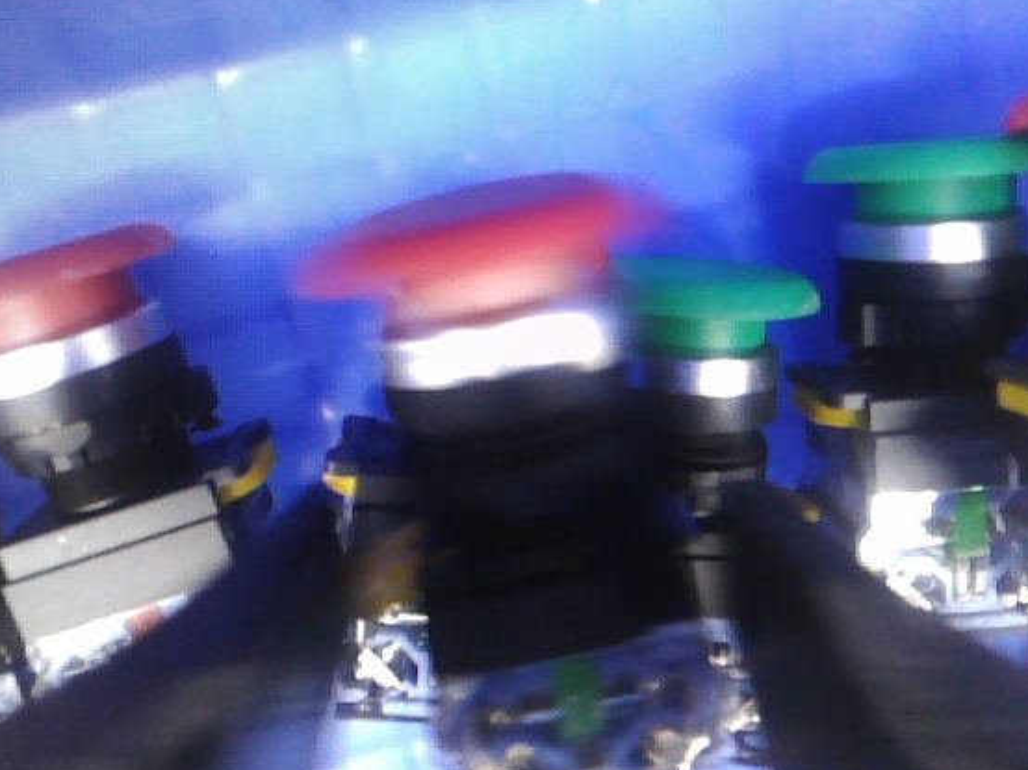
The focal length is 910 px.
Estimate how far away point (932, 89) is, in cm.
16.9
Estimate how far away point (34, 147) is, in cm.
15.5
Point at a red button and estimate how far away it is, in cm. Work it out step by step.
Pixel: (62, 290)
Opposite edges: (49, 249), (73, 331)
Apparent span = √((73 − 49)² + (331 − 249)²) = 85 px
True span ≈ 1.2 cm
Depth = focal length × true span ÷ apparent span = 910 × 1.2 ÷ 85 = 12.8 cm
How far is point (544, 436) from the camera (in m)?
0.10
